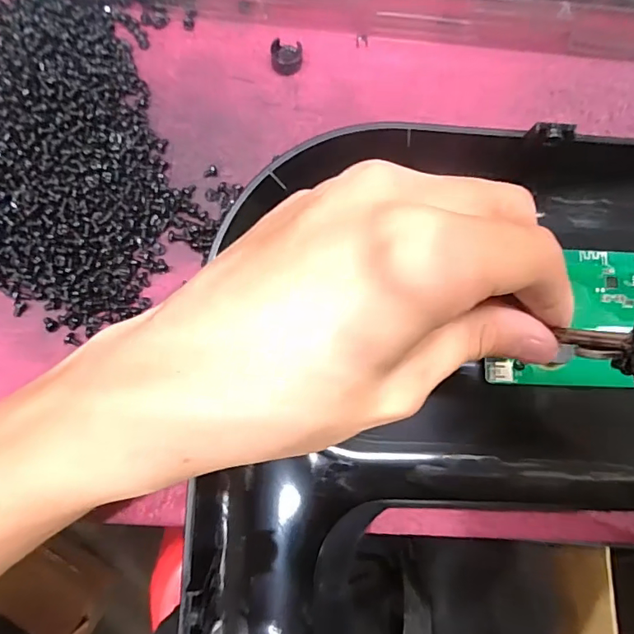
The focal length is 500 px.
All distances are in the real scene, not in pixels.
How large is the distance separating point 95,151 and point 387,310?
0.169 metres

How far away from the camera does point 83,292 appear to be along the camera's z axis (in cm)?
20.7

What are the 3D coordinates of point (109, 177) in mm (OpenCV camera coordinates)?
(-89, -60, 215)

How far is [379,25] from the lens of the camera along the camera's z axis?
241 mm

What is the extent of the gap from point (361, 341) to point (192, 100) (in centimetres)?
17.0

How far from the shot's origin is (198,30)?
23.7cm

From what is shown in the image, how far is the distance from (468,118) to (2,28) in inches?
8.34

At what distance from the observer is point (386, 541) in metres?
0.435

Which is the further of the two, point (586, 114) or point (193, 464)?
point (586, 114)

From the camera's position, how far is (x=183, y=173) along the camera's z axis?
224mm

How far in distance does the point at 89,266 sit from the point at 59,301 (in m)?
0.019

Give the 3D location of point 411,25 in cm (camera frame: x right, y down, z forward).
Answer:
(4.6, -14.2, 24.4)

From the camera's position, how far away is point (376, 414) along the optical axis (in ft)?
0.444

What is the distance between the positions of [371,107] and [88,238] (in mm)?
140

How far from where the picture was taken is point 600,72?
0.250m

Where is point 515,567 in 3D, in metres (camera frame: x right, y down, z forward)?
(0.156, 0.197, 0.393)

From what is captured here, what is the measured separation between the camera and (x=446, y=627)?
1.296ft

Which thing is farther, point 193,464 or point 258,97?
point 258,97

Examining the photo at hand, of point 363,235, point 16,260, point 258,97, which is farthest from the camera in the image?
point 258,97

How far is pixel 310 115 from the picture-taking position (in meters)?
0.233

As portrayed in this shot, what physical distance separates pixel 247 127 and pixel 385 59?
76mm

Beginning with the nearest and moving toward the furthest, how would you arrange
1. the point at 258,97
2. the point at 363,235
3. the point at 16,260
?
the point at 363,235
the point at 16,260
the point at 258,97
